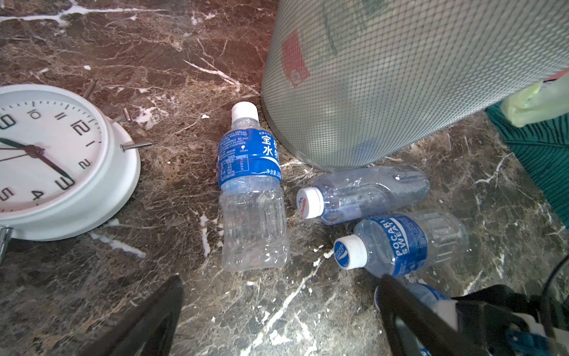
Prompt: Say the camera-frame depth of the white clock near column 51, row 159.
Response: about 6.0 in

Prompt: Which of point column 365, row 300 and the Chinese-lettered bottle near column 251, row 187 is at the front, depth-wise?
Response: the Chinese-lettered bottle near column 251, row 187

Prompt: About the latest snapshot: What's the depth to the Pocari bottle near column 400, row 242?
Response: about 8.1 in

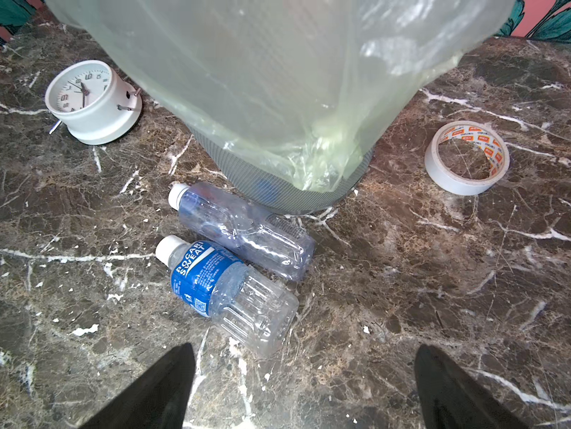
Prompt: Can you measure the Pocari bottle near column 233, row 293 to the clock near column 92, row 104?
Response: about 13.0 in

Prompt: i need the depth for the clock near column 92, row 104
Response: about 14.0 in

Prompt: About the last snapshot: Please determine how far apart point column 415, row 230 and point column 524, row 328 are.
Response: about 5.5 in

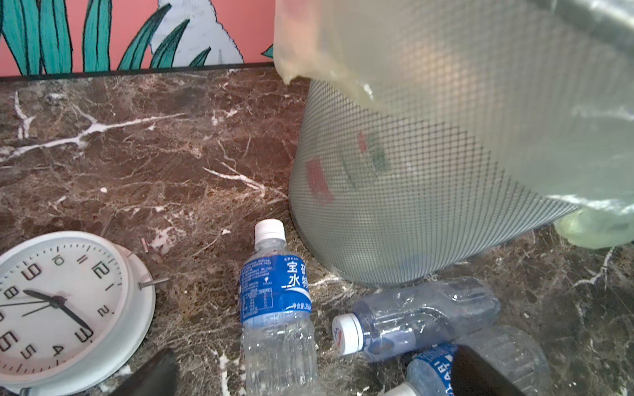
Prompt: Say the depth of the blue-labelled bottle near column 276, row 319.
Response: about 8.9 in

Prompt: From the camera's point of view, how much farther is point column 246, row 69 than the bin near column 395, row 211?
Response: about 9.8 in

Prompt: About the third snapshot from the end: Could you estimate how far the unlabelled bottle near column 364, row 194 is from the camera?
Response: about 8.9 in

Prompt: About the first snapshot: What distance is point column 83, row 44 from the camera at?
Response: about 9.3 in

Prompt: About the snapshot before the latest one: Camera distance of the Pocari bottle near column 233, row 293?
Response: about 8.9 in

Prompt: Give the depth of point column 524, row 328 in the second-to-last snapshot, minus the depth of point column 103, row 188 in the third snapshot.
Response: -2.7 in

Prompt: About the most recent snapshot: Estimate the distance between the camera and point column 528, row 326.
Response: about 14.1 in

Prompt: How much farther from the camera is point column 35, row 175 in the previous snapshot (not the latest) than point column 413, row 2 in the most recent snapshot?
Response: 11.6 in

